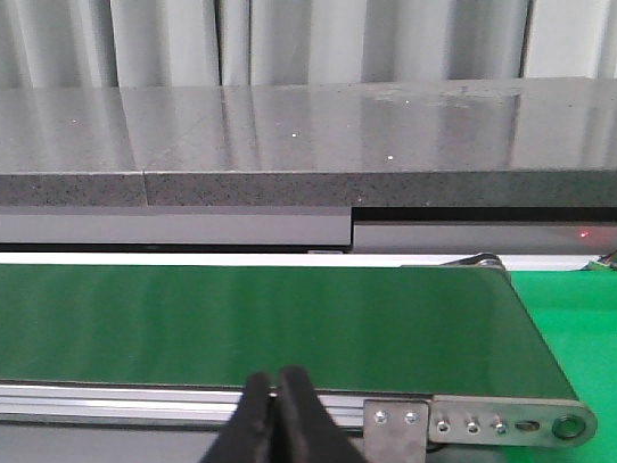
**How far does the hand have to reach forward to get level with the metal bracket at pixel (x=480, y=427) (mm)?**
about 136 millimeters

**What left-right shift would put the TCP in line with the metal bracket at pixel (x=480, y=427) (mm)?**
right by 104 millimeters

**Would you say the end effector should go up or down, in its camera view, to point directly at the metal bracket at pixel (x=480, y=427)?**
down

